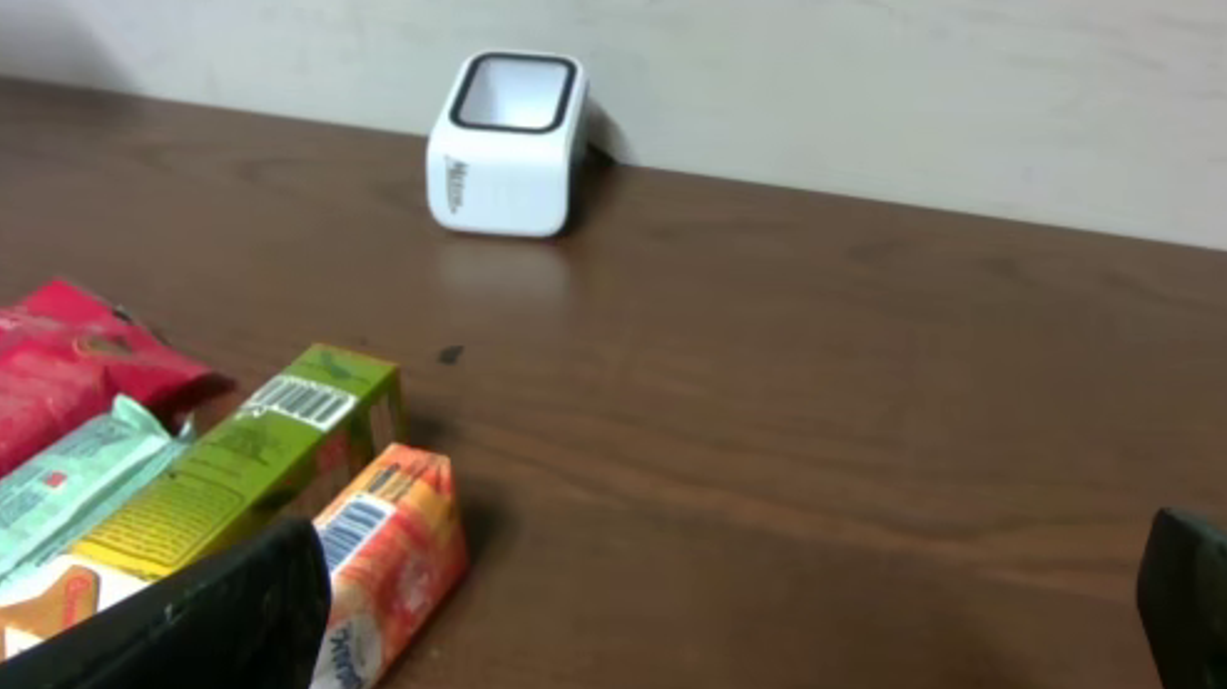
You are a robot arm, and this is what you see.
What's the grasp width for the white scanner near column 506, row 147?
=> Roughly 3.6 inches.
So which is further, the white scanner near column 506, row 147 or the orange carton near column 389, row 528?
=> The white scanner.
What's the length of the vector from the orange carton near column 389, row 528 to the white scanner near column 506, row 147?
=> Roughly 11.5 inches.
